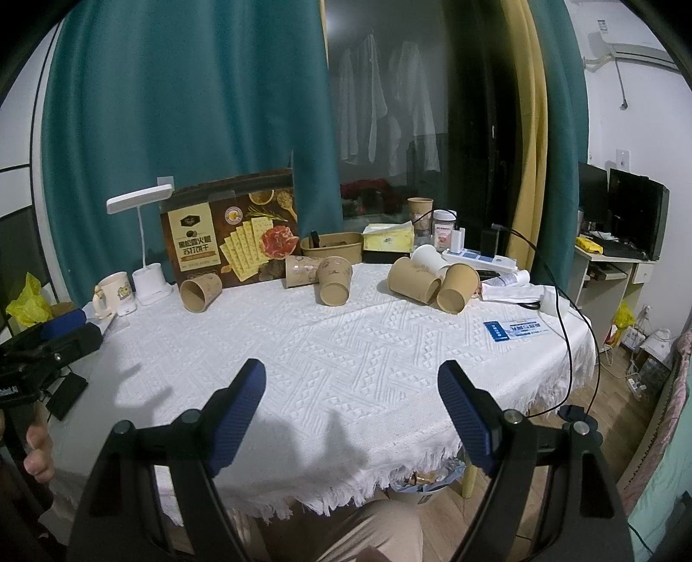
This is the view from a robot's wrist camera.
**How far from point 309,164 is point 139,166 (centimeters)?**
48.3

**Figure out whether point 139,166 or point 371,211 is nearer the camera.**
point 139,166

**Estimate, in the real 3D scene, the distance from point 252,274 to point 371,211. (in centimeters)**
67.0

